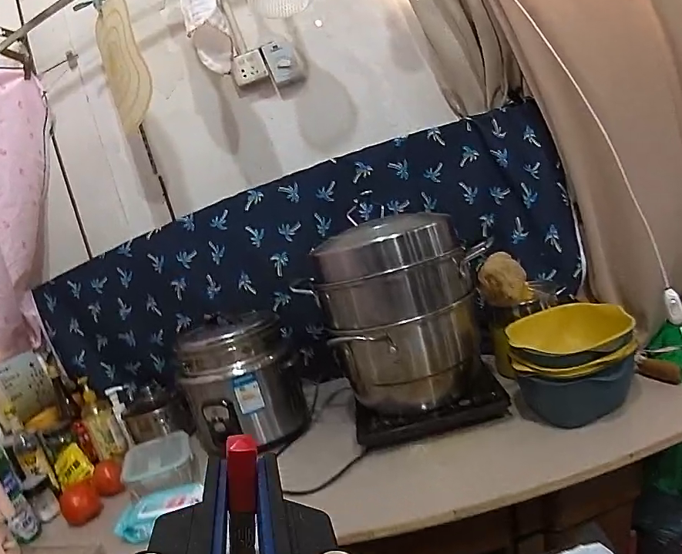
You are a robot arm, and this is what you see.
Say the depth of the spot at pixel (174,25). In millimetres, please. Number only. 1183
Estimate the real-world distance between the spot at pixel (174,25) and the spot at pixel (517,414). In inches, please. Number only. 50.9
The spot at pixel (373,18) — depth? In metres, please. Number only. 1.188
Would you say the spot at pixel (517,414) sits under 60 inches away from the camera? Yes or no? Yes.
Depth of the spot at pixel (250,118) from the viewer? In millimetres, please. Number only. 1217
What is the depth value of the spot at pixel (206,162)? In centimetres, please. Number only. 122.9
